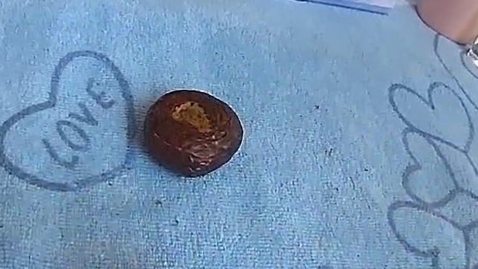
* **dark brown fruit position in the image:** column 191, row 134
